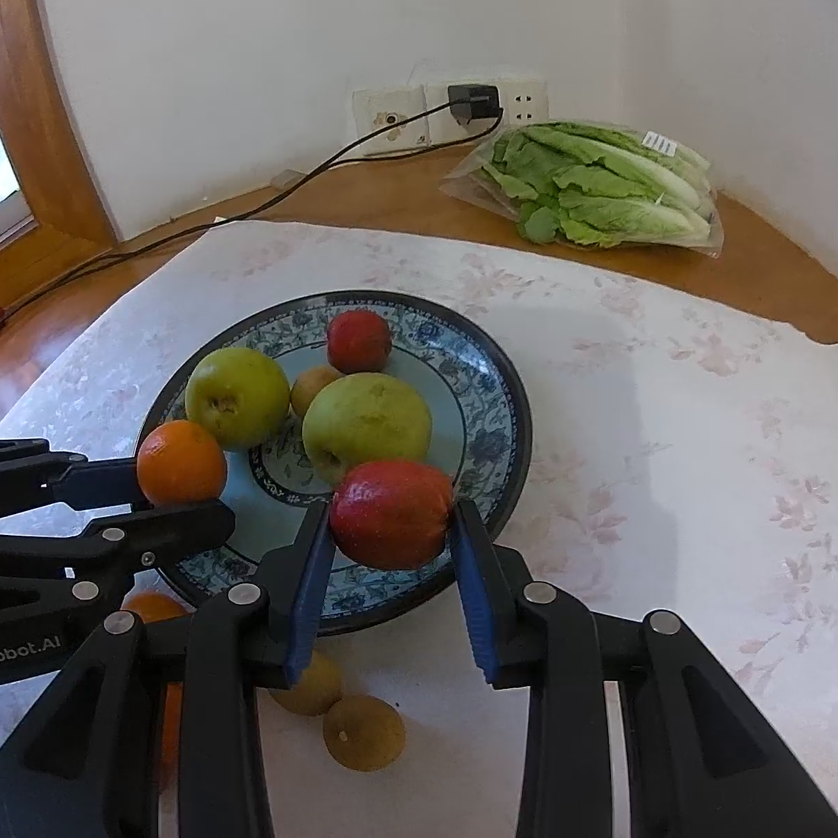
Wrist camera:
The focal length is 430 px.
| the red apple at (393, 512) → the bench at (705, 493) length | 13.9 centimeters. |
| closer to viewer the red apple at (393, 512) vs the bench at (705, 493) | The red apple. |
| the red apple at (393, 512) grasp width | 3.2 centimeters. |
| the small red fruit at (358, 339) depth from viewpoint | 18.7 centimeters. |
